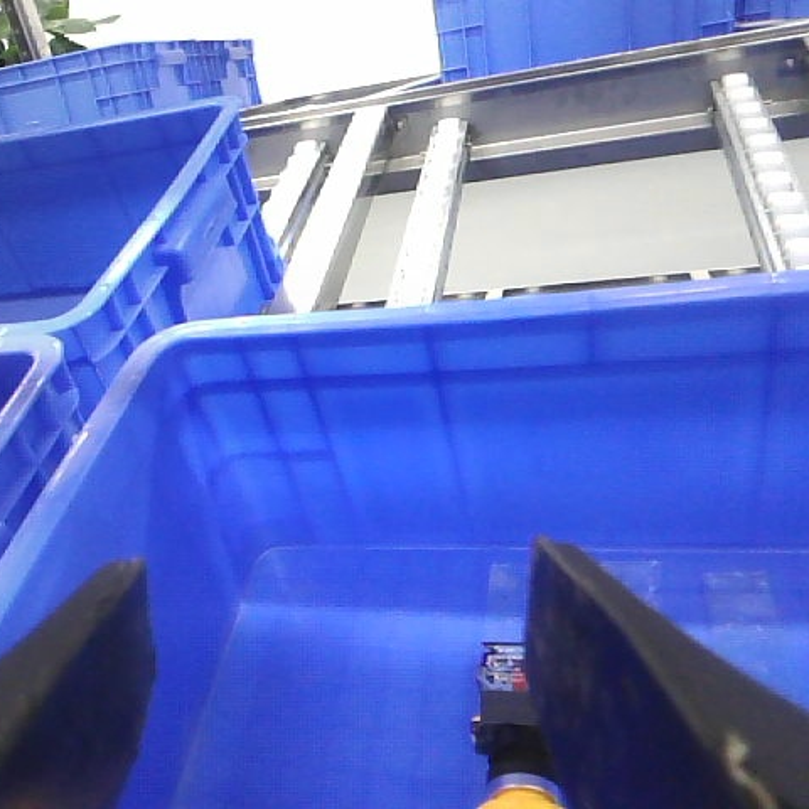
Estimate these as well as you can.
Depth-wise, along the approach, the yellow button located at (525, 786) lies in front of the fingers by 6.4 in.
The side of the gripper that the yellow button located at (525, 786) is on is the right.
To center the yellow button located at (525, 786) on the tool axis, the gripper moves 3.1 in to the right and 7.9 in down.
